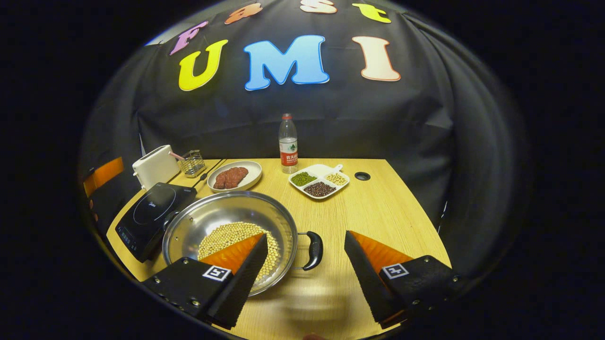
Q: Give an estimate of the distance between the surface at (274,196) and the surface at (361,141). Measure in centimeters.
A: Approximately 42.1 cm.
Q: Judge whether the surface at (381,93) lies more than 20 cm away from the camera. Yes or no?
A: yes
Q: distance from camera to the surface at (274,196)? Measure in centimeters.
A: 43.2 cm from the camera.
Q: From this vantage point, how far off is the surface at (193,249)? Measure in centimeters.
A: Around 21.1 cm.
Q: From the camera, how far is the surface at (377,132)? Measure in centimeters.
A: Roughly 54.7 cm.
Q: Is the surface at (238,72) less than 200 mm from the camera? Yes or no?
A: no
